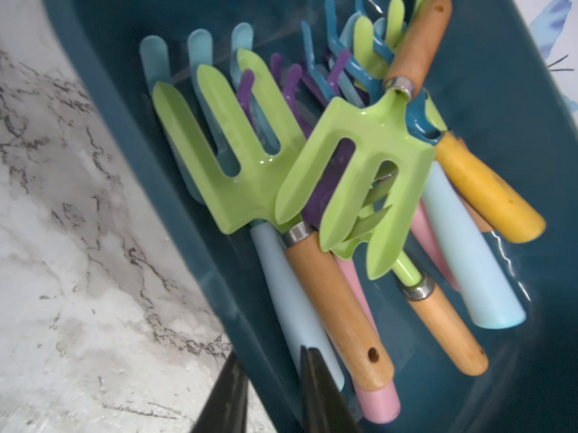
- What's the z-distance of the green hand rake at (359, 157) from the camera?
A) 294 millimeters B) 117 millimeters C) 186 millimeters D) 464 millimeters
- B)
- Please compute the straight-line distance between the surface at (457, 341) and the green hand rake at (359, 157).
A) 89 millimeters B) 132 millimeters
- B)
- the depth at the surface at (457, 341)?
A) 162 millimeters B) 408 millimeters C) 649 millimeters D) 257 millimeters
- A)
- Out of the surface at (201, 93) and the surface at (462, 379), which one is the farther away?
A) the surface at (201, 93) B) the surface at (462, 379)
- B)
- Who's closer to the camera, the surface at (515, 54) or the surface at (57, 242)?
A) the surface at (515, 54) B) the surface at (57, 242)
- B)
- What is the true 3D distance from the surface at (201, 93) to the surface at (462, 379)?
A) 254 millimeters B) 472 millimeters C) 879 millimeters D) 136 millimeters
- A)
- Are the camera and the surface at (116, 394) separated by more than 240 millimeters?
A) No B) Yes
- A)
